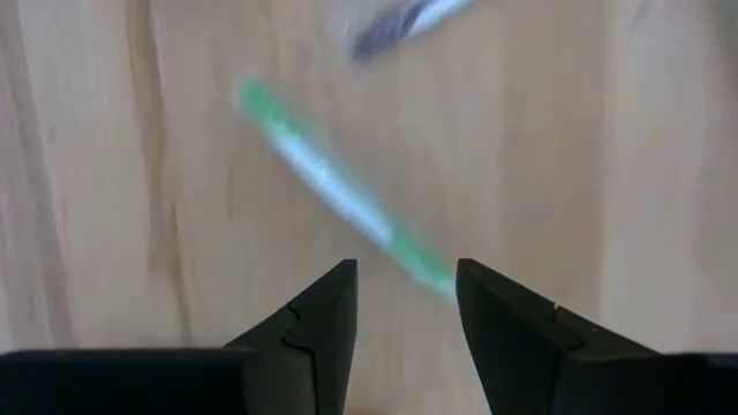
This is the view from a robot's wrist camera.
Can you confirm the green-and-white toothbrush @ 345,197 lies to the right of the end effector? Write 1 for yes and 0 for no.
0
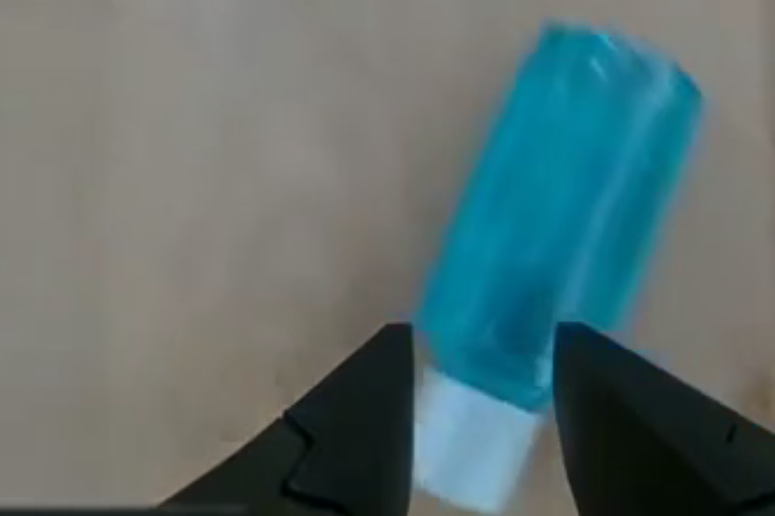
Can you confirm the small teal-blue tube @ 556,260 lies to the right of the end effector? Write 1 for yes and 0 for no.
1
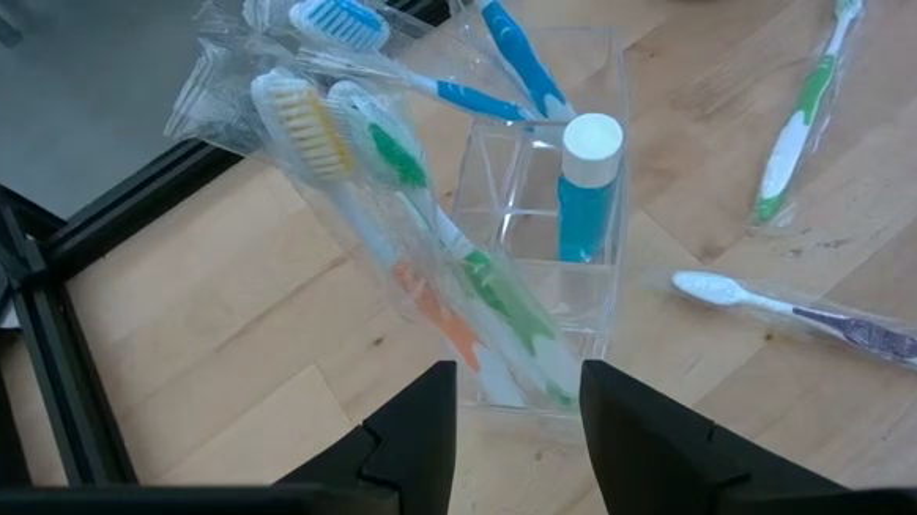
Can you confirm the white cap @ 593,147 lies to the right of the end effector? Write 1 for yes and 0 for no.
1
